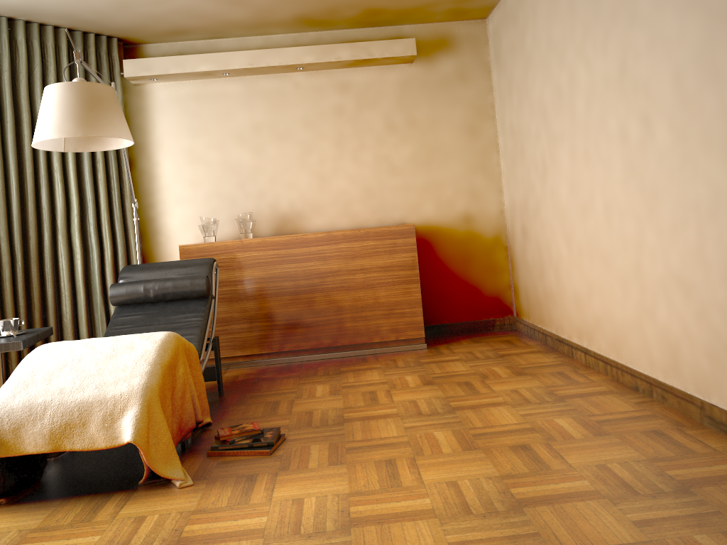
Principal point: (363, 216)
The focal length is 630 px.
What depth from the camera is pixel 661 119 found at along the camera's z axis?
8.47 ft

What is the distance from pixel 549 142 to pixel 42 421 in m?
3.05

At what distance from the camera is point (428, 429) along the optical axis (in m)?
2.70

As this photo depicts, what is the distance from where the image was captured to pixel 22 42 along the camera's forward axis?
4131 millimetres

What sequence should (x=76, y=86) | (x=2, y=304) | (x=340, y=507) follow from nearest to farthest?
1. (x=340, y=507)
2. (x=76, y=86)
3. (x=2, y=304)

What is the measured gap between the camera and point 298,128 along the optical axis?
4904mm

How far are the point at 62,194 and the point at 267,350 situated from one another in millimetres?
1762

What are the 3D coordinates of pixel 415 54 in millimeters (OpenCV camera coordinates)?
(394, -1221, 4731)

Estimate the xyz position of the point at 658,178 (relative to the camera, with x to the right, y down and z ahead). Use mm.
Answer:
(1244, -159, 2644)

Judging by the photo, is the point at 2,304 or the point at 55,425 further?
the point at 2,304

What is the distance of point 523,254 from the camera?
4.60m

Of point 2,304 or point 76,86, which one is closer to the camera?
point 76,86

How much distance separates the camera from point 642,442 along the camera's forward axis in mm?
2333

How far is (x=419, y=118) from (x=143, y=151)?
216 cm

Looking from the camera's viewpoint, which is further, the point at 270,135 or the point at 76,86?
the point at 270,135

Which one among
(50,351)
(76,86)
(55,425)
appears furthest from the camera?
(76,86)

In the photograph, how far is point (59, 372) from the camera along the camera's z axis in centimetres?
247

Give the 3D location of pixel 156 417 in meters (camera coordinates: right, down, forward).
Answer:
(-0.77, 0.75, 2.34)

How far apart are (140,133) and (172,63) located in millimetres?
614

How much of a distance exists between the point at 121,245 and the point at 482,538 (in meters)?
3.53

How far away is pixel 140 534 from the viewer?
1.95m

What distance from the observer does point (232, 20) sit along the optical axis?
14.8ft

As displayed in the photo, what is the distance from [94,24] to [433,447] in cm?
362
